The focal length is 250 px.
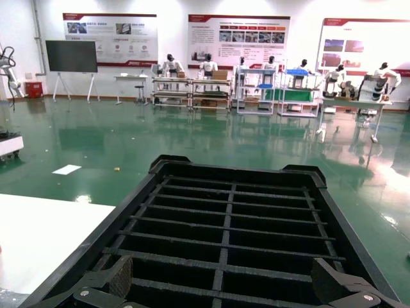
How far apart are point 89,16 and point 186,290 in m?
7.59

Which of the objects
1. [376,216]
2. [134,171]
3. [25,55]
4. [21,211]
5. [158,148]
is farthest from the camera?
[25,55]

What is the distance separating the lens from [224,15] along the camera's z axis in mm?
5975

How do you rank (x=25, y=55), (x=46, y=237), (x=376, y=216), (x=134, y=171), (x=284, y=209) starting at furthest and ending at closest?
(x=25, y=55) > (x=134, y=171) > (x=376, y=216) > (x=46, y=237) > (x=284, y=209)

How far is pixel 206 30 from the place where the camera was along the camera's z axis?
240.89 inches

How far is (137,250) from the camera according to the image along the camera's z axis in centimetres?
34.6

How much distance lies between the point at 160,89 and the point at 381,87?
14.806 ft

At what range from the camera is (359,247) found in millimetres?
301

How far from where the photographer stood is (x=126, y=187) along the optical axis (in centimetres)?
238.8

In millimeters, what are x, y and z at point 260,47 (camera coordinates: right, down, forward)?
(1314, -2634, 6074)

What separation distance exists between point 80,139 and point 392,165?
14.157 ft

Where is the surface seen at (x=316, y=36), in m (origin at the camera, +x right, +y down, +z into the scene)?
(2.587, -2.795, 5.829)

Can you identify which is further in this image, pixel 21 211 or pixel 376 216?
pixel 376 216

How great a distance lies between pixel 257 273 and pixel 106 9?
745.0 cm

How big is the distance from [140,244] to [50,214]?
39.3cm

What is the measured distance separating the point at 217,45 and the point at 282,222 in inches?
254.02

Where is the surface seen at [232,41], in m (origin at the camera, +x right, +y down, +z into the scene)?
(0.649, -2.794, 6.120)

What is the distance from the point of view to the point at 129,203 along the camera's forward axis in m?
0.39

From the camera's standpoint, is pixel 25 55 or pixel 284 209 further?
pixel 25 55

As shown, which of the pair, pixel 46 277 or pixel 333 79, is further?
pixel 333 79

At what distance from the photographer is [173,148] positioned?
3437 millimetres

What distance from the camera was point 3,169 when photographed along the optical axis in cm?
263.6

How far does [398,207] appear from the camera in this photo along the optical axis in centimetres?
223.2
